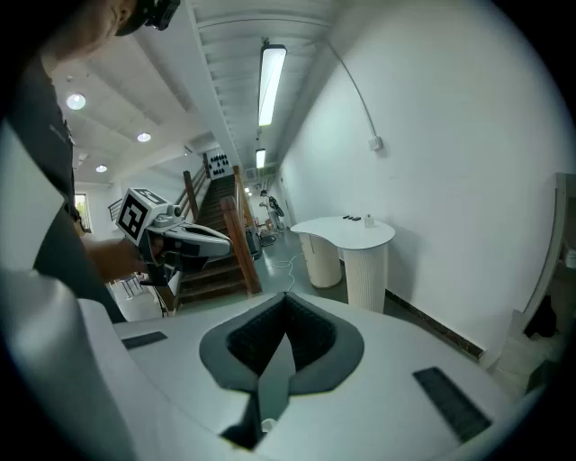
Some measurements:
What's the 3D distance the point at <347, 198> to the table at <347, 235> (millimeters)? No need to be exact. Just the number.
658

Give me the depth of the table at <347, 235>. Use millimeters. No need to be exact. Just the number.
891

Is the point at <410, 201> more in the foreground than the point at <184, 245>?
No

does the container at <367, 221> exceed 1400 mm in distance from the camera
No

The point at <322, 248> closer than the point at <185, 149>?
Yes

